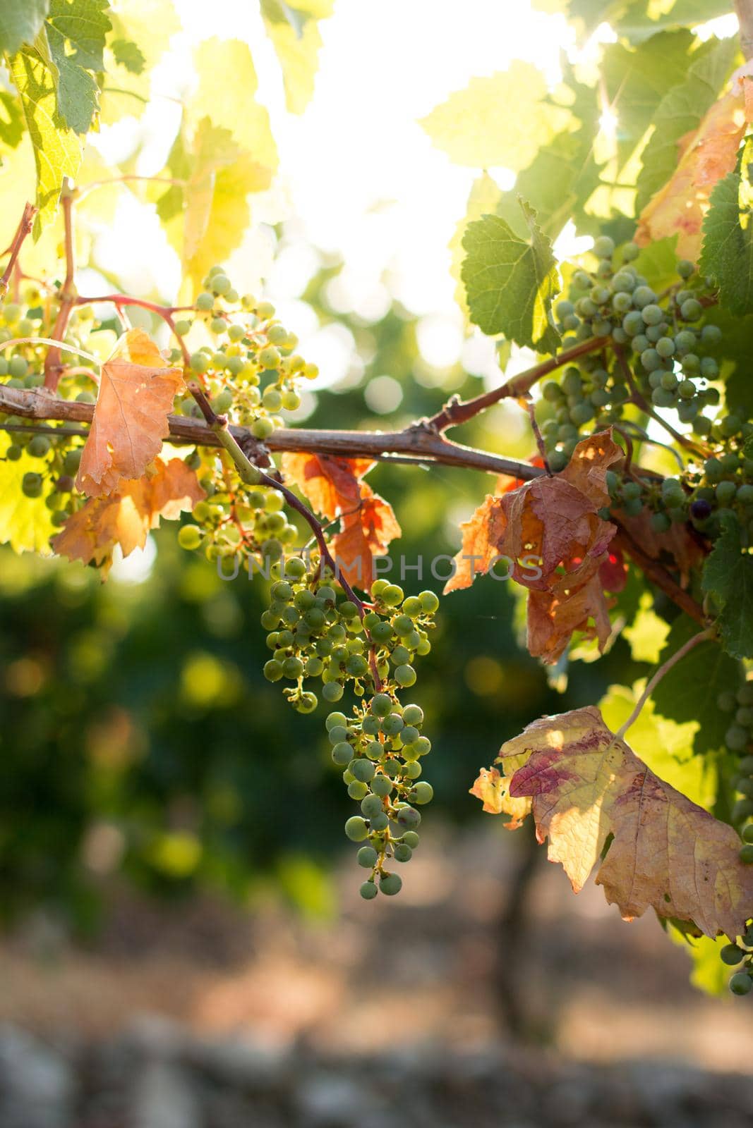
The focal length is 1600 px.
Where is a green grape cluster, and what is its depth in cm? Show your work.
Position in the image: (377, 686)
Edges: (316, 564), (397, 889)
Size in the image = sqrt((397 - 316)^2 + (889 - 564)^2) = 335 px
Physical size ≈ 12.6 cm
Depth = focal length * physical size / size in the image = 1600 * 12.6 / 335 = 60.2 cm
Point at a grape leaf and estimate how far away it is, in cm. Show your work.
Position in the image: (551, 546)
Edges: (533, 654), (583, 440)
Size in the image = sqrt((583 - 533)^2 + (654 - 440)^2) = 220 px
Physical size ≈ 8.8 cm
Depth = focal length * physical size / size in the image = 1600 * 8.8 / 220 = 64.0 cm
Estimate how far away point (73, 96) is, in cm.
60.6
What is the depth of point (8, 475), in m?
0.729
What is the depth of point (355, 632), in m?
0.612
